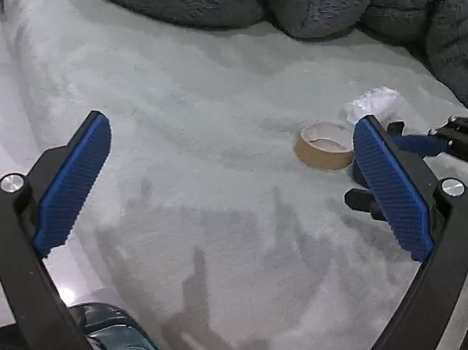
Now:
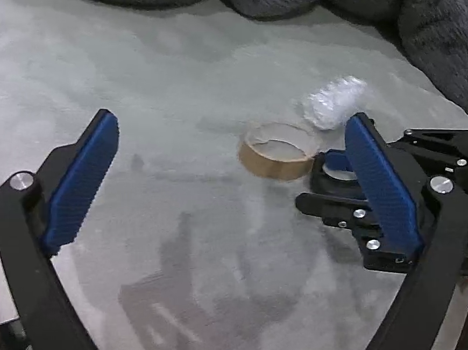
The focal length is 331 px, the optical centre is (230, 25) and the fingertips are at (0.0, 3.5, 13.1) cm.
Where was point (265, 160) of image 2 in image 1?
[317, 151]
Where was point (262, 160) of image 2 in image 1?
[315, 151]
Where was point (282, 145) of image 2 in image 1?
[328, 142]
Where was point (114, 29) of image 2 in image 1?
[183, 46]
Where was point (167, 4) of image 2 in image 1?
[228, 25]
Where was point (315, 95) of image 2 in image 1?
[356, 101]
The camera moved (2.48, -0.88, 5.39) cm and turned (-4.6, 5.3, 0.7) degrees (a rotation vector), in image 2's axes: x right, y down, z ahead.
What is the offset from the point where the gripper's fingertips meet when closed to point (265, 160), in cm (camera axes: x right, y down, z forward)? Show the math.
Same point in image 1: (317, 151)
Lens distortion: too large to triangulate
Depth ≈ 20.8 cm
Right of the camera ≈ 2.4 cm
Down from the camera ≈ 9.0 cm
From the fingertips = (right, down, depth) - fingertips = (2.4, 9.0, 20.8) - (0.0, 3.5, 13.1) = (2.4, 5.5, 7.7) cm
Between the fingers? no
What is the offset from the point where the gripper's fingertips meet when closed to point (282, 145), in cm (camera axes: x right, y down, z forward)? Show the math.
Same point in image 1: (328, 142)
Lens distortion: too large to triangulate
Depth ≈ 21.8 cm
Right of the camera ≈ 3.6 cm
Down from the camera ≈ 8.4 cm
From the fingertips = (right, down, depth) - fingertips = (3.6, 8.4, 21.8) - (0.0, 3.5, 13.1) = (3.6, 4.9, 8.7) cm
Between the fingers? no
